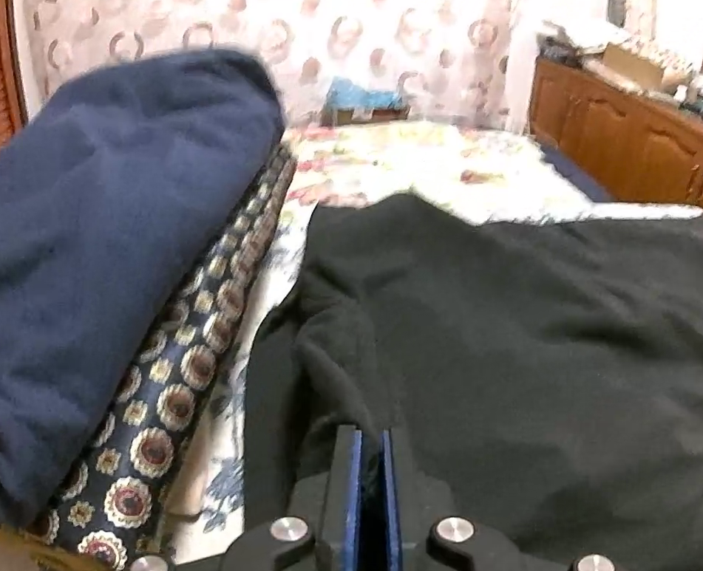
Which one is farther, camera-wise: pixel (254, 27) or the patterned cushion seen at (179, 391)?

pixel (254, 27)

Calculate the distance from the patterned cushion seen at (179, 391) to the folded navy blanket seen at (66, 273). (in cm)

6.0 centimeters

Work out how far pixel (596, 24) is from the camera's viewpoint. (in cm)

171.4 centimeters

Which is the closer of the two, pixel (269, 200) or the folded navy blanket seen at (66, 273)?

the folded navy blanket seen at (66, 273)

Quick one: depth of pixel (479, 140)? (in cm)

139.6 centimeters

